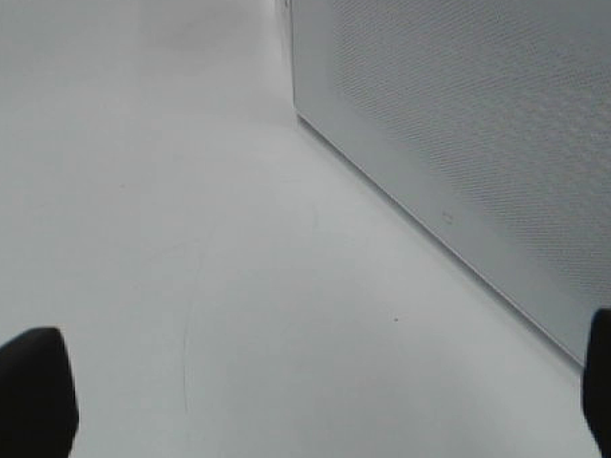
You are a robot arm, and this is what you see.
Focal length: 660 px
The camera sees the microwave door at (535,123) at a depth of 33.6 cm.
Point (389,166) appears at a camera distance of 47.2 cm.
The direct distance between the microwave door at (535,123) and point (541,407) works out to 16.9 cm.
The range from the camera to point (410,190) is 46.4 cm.
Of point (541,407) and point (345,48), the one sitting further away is point (345,48).
